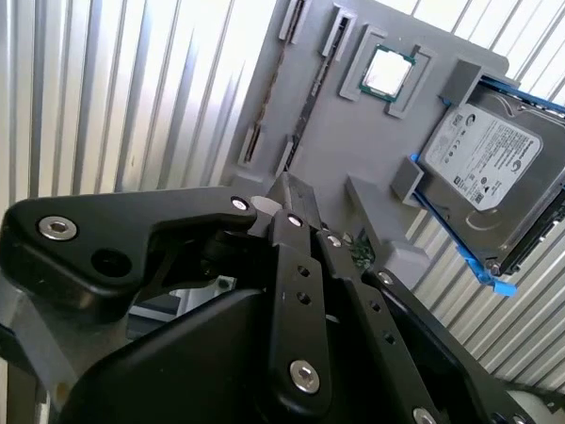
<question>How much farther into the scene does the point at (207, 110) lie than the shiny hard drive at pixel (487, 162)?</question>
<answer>6.5 centimeters</answer>
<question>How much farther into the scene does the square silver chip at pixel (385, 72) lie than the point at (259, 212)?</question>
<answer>18.7 centimeters</answer>
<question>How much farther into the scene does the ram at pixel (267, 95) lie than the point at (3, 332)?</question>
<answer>25.3 centimeters</answer>
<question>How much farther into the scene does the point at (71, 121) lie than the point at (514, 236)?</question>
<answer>9.7 centimeters</answer>
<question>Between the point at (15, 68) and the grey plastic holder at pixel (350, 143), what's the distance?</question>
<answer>30.0 centimeters</answer>
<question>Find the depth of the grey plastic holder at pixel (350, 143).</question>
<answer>34.9 centimeters</answer>
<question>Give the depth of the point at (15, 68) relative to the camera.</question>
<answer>30.9 centimeters</answer>
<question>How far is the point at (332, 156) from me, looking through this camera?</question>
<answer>35.5 centimeters</answer>
